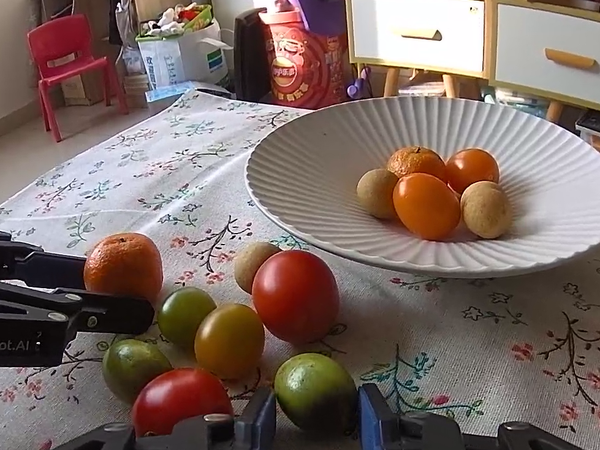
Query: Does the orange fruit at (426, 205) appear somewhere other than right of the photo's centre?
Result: no
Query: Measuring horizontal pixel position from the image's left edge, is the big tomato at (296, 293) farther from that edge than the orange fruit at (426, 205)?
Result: no
